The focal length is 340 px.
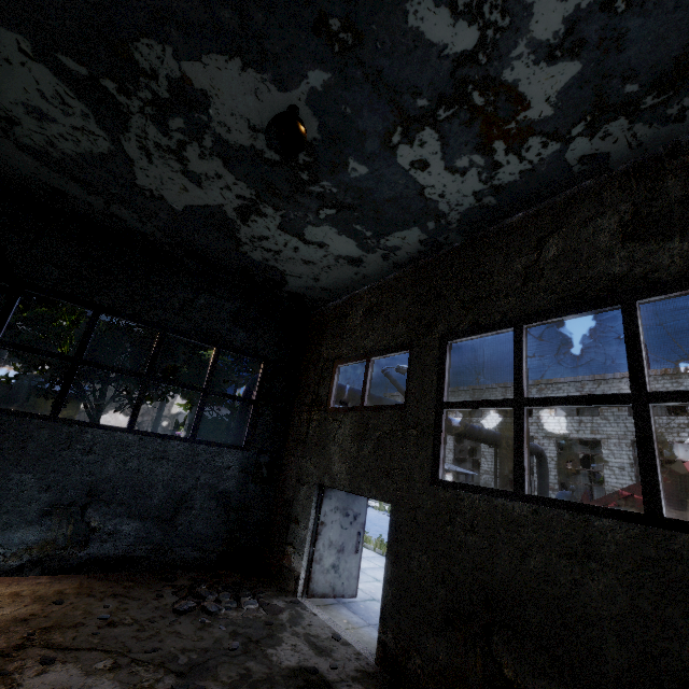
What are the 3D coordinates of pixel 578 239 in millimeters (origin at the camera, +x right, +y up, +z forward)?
(3146, 1410, 4629)

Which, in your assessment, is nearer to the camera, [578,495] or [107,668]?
[107,668]

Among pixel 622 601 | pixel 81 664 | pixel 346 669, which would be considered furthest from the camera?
pixel 346 669

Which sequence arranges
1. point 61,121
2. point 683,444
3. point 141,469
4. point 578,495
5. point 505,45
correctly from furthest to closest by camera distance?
point 578,495
point 683,444
point 141,469
point 61,121
point 505,45

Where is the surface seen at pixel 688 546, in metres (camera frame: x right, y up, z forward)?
(3.00, -1.76, 3.01)

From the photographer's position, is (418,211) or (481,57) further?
(418,211)

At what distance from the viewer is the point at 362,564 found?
411 inches

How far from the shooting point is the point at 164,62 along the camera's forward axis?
4148 millimetres

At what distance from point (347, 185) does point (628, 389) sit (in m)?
26.4

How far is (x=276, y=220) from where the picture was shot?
6.66 m

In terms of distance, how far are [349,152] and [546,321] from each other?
143 inches

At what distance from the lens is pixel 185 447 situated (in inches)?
311

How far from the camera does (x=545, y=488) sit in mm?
18781

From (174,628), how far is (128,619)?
0.73 m

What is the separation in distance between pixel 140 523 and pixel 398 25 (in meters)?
9.19

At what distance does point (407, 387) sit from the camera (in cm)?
640

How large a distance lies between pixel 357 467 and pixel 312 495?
64.2 inches

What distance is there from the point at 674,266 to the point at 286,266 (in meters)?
6.78

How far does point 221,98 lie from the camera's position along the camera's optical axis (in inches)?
176

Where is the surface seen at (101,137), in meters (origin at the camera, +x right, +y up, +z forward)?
(-3.79, 3.24, 5.38)

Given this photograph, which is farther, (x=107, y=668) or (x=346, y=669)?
(x=346, y=669)

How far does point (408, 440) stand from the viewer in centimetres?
593

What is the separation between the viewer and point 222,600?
6195 millimetres
